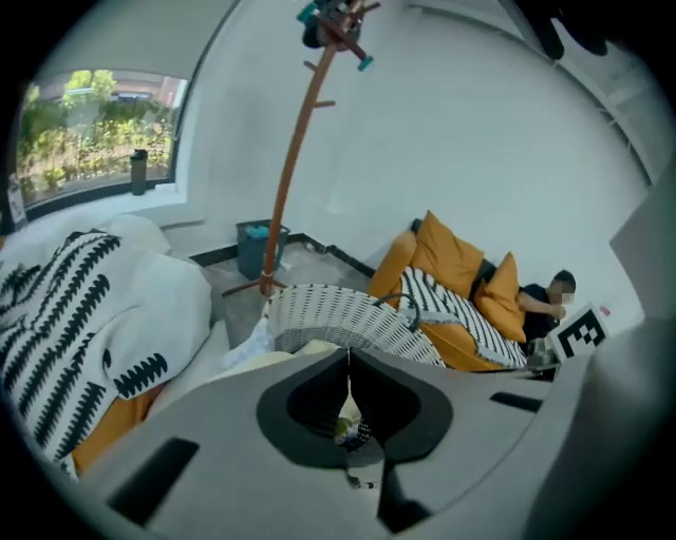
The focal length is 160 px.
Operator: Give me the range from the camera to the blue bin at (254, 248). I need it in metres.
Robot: 0.721 metres.
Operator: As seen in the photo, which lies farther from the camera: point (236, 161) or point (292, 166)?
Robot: Point (236, 161).
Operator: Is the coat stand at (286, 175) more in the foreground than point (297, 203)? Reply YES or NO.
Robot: YES.
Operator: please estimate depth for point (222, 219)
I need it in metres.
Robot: 0.697 metres.
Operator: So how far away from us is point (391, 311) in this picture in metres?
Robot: 0.411 metres.
